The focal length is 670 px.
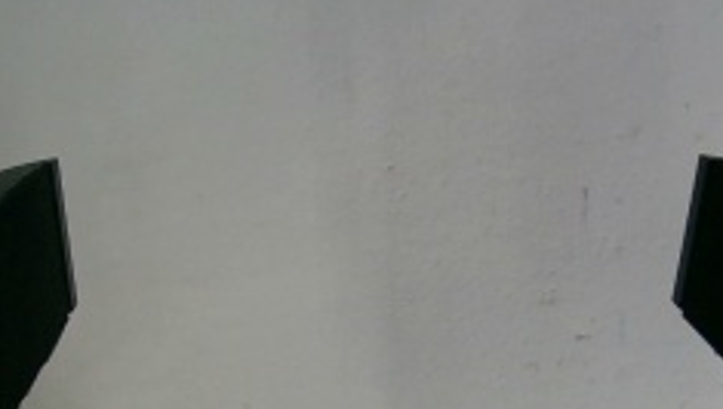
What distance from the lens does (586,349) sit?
27.0cm

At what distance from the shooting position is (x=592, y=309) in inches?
10.41

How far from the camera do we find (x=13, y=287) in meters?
0.082

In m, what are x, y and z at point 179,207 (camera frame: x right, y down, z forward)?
(-0.068, 0.001, 0.246)

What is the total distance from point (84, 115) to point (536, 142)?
16.3 centimetres

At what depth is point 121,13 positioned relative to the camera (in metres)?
0.222

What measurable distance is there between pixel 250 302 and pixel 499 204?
0.330ft

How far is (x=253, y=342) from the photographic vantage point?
26.5 cm

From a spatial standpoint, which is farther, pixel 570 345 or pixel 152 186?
pixel 570 345

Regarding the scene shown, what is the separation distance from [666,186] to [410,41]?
106 millimetres

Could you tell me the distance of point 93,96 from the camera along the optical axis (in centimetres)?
23.1

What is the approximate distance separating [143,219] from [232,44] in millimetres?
75

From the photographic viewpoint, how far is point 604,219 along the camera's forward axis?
0.253 m

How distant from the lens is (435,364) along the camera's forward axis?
27.0cm

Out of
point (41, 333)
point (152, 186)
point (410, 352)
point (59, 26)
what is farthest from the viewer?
point (410, 352)

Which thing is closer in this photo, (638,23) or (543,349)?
(638,23)

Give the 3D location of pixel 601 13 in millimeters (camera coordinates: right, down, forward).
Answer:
(81, -65, 229)

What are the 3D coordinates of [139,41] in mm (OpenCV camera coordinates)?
(-78, -57, 225)

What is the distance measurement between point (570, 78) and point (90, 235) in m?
0.184

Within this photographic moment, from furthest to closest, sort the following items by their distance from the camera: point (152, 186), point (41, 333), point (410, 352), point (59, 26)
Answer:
point (410, 352), point (152, 186), point (59, 26), point (41, 333)

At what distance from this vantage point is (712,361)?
27.3 centimetres

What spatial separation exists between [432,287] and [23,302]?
0.621 ft

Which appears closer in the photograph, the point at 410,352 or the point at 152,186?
the point at 152,186
